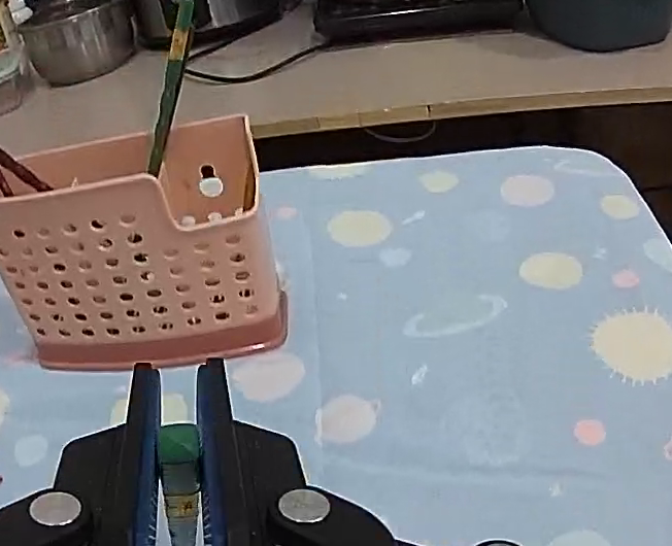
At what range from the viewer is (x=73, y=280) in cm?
38.5

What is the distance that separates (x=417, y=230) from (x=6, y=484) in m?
0.358

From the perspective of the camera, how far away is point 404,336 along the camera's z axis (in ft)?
1.386

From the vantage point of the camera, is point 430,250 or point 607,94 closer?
point 430,250

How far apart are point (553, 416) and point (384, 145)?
15.70 inches

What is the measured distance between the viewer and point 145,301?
1.300 ft

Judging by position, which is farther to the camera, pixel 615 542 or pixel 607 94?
pixel 607 94

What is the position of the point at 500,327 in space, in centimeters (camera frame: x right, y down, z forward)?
(11.1, 3.6, 41.8)

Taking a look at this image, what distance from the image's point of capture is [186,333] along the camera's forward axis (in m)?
0.415

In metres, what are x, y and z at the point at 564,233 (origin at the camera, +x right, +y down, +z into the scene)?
(0.183, -0.028, 0.486)

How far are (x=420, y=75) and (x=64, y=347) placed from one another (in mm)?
488

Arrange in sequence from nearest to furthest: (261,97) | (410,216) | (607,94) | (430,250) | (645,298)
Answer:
(645,298) → (430,250) → (410,216) → (607,94) → (261,97)

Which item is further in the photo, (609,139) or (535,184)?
(609,139)

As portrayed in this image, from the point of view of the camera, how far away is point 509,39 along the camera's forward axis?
761 millimetres

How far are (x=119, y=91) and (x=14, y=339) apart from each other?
0.488 metres

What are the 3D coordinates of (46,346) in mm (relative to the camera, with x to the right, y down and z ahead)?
(-205, 56, 425)

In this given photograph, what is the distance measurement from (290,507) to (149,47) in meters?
1.021

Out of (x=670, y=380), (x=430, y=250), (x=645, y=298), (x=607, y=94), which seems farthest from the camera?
(x=607, y=94)

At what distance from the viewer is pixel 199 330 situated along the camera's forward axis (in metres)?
0.415

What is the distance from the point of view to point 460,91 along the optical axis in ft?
2.137

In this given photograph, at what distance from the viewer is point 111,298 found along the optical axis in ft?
1.289

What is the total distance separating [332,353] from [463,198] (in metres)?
0.205

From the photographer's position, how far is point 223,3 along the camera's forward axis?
88.4 cm
